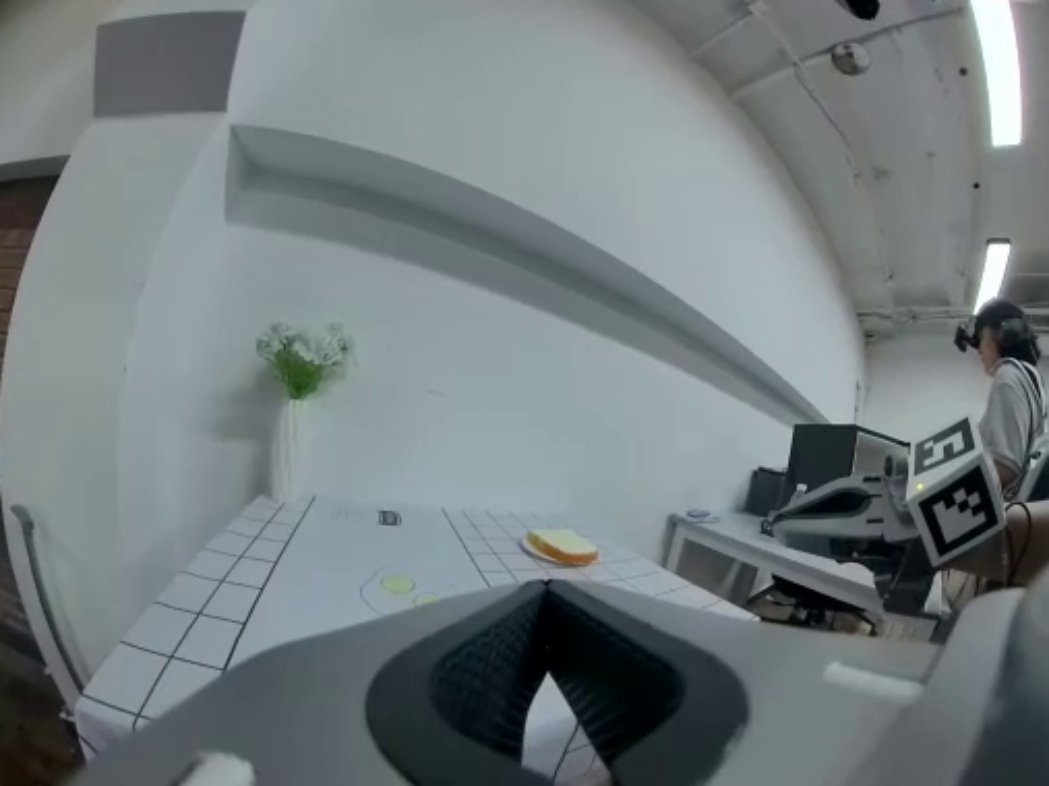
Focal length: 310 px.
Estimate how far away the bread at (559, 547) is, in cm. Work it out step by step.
Real size ~ 13.1 cm
Edges: (530, 547), (594, 547)
Size in the image = 594 - 530 = 64 px
Distance from the camera = focal length * real size / size in the image = 310 * 13.1 / 64 = 63.5 cm
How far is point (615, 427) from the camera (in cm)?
100.1
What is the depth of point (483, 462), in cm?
79.7
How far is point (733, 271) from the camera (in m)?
1.058
